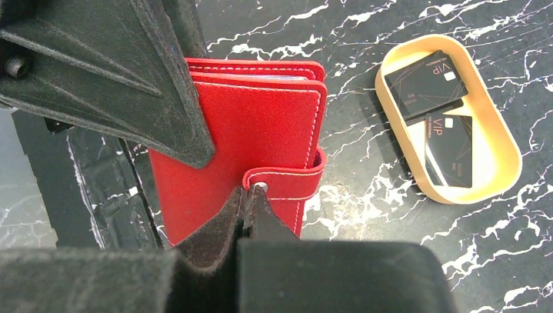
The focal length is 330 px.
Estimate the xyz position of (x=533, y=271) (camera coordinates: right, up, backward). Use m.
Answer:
(0.282, -0.126, -0.374)

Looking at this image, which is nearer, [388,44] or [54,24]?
[54,24]

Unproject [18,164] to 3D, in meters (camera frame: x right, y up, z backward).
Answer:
(-0.339, -0.010, -0.422)

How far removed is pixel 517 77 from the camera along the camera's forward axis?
41.4cm

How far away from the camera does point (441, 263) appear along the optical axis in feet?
1.243

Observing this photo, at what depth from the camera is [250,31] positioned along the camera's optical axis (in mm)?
440

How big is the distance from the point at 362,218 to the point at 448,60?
210mm

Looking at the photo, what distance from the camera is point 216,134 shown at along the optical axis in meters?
0.134

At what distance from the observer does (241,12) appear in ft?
1.461

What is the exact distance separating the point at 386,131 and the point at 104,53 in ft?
1.165

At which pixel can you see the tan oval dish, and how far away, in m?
(511, 166), 0.362 m

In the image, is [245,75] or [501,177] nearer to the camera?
[245,75]

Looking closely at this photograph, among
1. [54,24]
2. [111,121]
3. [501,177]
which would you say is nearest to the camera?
[54,24]

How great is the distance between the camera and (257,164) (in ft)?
0.465

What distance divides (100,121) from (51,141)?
0.383 meters

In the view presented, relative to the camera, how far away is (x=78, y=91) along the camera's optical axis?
0.116 m

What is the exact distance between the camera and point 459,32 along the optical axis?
16.83 inches

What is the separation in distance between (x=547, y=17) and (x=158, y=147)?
516mm
